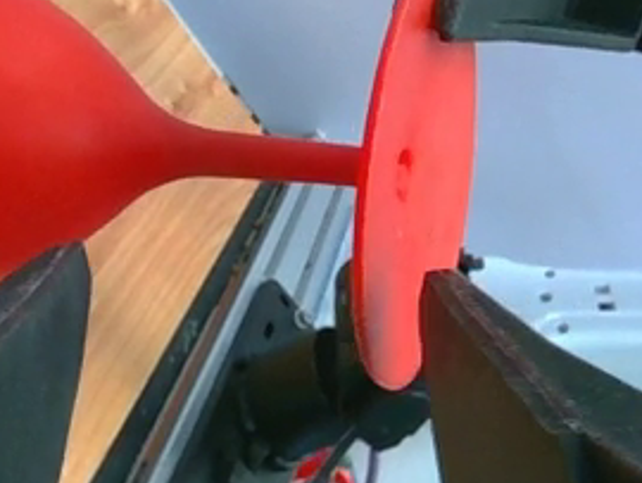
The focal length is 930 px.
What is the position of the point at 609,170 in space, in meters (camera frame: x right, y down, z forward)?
(0.232, -0.059, 0.764)

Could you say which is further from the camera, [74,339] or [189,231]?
[189,231]

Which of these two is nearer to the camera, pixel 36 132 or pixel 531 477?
pixel 531 477

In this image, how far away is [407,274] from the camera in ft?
0.566

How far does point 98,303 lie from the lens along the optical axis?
48.2cm

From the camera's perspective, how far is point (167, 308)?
0.528m

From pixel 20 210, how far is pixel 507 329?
10.6cm

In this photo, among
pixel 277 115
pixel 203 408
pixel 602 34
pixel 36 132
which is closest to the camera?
pixel 36 132

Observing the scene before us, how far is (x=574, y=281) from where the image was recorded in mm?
479

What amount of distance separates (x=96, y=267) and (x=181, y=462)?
110 millimetres

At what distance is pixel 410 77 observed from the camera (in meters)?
0.161

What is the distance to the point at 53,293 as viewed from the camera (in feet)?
0.402

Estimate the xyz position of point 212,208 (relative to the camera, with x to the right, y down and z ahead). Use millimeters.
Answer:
(-72, -23, 614)

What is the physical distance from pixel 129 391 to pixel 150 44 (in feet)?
0.873

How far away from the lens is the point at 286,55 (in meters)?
0.764

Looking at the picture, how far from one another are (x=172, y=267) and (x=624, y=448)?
0.482 metres

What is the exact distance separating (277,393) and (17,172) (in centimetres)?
35.1

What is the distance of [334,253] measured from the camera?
0.727m

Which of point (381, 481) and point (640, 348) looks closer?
point (640, 348)

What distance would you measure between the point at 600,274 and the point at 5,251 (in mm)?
362

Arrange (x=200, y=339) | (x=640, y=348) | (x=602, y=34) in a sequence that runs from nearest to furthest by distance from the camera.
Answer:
(x=602, y=34) → (x=640, y=348) → (x=200, y=339)

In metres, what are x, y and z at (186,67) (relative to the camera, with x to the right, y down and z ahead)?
(-0.097, -0.125, 0.658)

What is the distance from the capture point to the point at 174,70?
644mm
